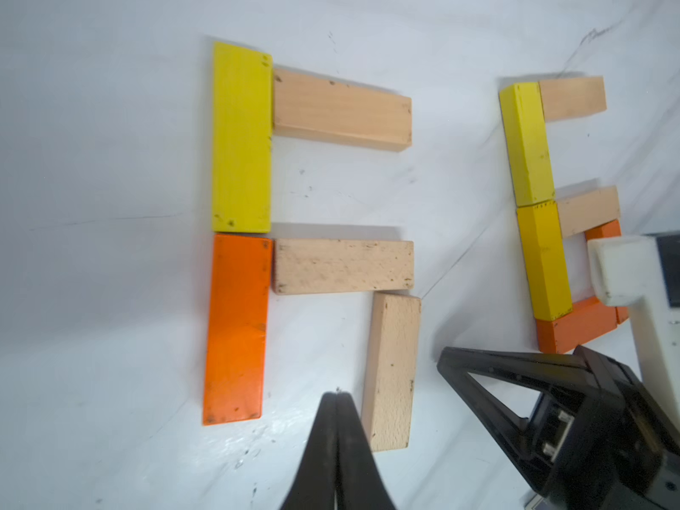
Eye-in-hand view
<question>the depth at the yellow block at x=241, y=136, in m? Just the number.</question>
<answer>0.15</answer>
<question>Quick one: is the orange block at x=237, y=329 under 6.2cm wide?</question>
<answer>Yes</answer>
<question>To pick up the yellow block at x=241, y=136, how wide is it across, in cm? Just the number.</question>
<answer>3</answer>
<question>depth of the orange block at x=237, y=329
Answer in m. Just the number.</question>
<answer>0.15</answer>
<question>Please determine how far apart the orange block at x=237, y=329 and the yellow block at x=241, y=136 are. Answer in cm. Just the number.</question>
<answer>9</answer>
